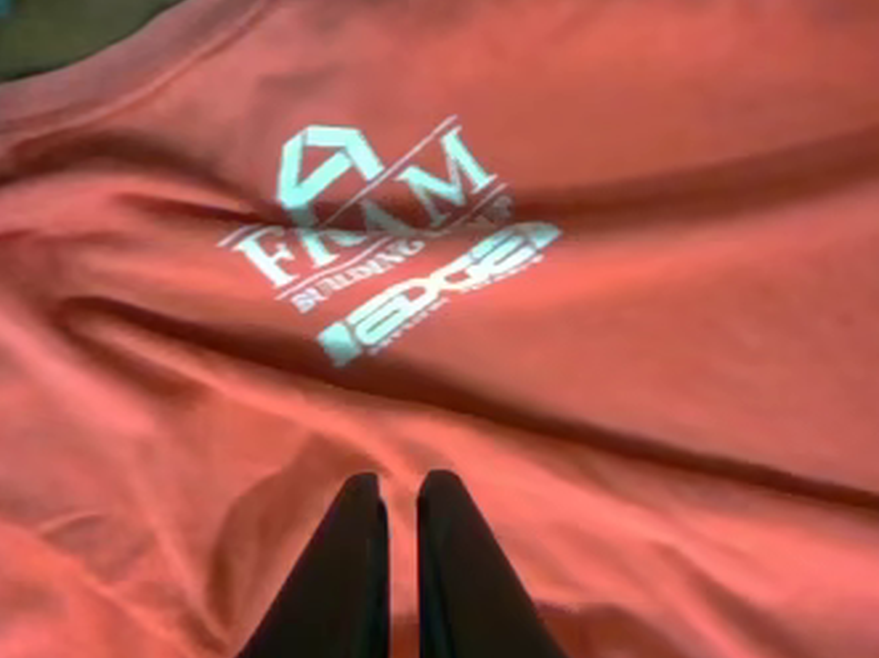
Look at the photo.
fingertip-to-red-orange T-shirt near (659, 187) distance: 25.3cm
